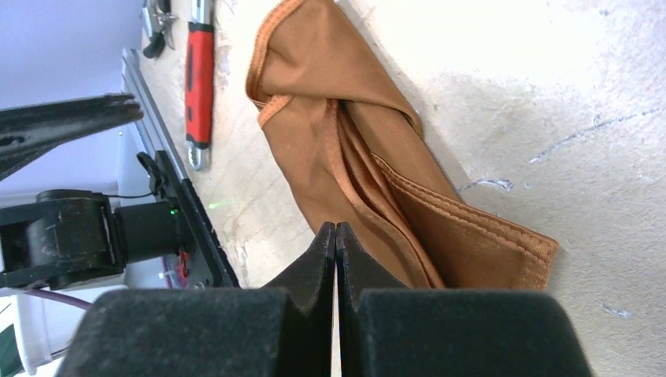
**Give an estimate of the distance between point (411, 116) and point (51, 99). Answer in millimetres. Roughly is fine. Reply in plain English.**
The 3D distance between point (411, 116) and point (51, 99) comes to 578 millimeters.

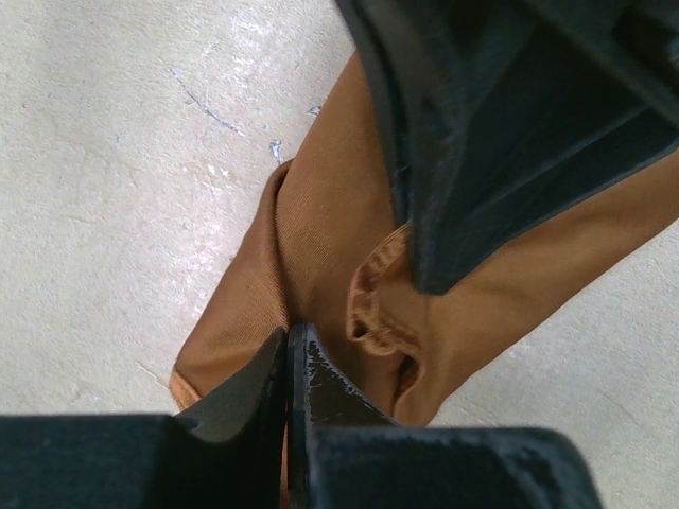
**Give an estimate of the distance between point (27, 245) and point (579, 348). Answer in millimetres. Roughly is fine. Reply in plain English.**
The 3D distance between point (27, 245) and point (579, 348) comes to 215 millimeters.

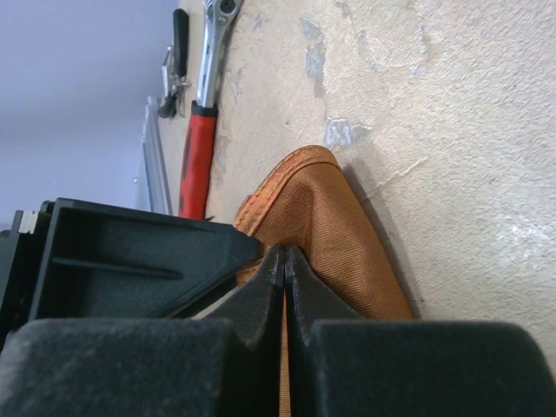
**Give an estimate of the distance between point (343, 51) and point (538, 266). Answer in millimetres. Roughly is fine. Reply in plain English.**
The 3D distance between point (343, 51) and point (538, 266) comes to 99 millimeters.

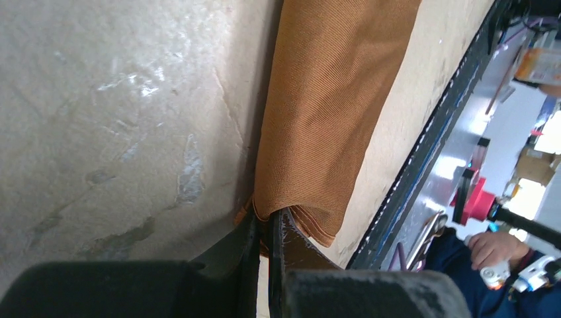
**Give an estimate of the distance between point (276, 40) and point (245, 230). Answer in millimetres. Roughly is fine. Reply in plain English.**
The 3D distance between point (276, 40) and point (245, 230) comes to 74 millimeters.

